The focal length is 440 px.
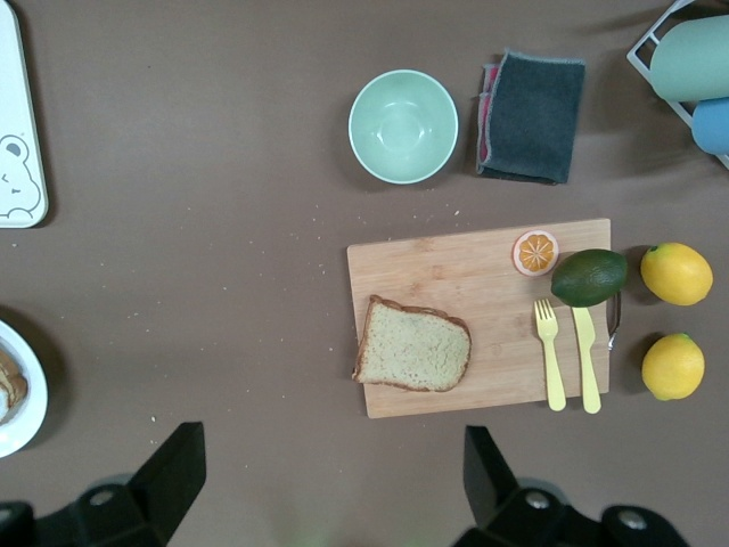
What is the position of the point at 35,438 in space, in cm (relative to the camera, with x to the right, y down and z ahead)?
(-47.3, 23.3, 62.4)

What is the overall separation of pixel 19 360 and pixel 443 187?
1.933 feet

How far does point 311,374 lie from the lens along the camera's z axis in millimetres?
603

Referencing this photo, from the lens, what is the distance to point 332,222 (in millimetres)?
559

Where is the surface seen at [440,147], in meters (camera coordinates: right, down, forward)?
(0.083, -0.146, 0.503)

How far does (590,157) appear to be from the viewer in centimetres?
53.9

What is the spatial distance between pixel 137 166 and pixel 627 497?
814 millimetres

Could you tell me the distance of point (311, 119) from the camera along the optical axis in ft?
1.749

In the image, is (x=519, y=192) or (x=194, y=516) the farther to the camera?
(x=194, y=516)

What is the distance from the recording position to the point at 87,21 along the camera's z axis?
1.678 ft

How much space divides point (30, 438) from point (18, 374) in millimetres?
91

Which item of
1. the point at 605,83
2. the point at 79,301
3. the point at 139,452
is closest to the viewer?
the point at 605,83

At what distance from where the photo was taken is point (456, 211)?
21.84 inches

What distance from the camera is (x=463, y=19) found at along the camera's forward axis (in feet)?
1.672

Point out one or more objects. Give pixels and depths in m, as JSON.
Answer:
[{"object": "slice", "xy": [414, 345], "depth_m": 0.560}]

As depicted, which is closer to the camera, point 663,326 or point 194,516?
point 663,326

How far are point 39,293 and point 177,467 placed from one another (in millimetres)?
591

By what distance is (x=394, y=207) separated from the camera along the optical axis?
555 mm
